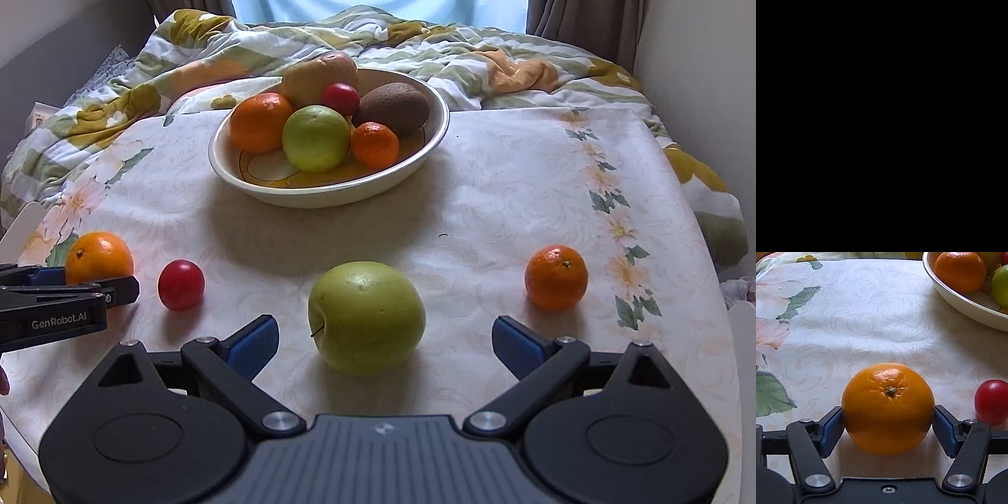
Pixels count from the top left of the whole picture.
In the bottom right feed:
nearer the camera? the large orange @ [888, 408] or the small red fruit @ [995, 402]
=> The large orange
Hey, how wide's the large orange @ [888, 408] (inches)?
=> 2.0in
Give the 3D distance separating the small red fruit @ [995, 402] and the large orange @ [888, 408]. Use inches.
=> 3.1in
